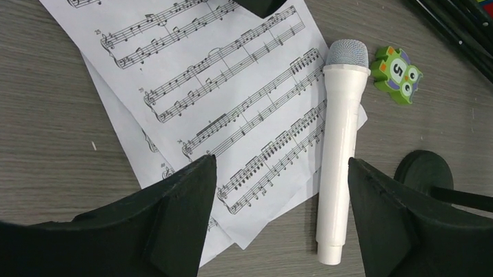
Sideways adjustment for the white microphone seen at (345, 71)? Relative to the jaws, the side-to-side position of the white microphone seen at (345, 71) is 6.2 cm right.
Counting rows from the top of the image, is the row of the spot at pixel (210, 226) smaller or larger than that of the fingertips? The row number is larger for the spot at pixel (210, 226).
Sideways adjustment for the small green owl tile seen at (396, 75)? Relative to the jaws, the side-to-side position of the small green owl tile seen at (396, 75) is 13.8 cm right.
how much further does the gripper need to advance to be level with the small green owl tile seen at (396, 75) In the gripper's forward direction, the gap from the tips to the small green owl tile seen at (396, 75) measures 19.7 cm.
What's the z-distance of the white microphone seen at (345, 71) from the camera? The white microphone seen at (345, 71) lies at roughly 29.4 cm from the camera.
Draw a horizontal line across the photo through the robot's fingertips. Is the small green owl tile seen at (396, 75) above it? Yes.
